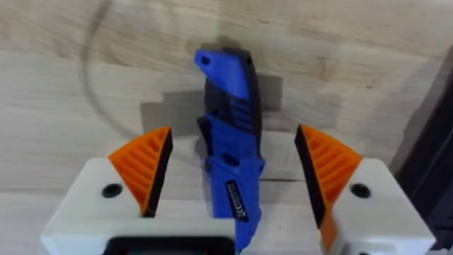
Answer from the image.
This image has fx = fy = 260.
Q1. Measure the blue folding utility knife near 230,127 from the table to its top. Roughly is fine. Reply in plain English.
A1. The blue folding utility knife near 230,127 rises 0.05m from the table.

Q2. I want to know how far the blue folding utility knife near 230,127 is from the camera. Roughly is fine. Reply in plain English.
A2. From the lens, the blue folding utility knife near 230,127 is about 0.21m away.

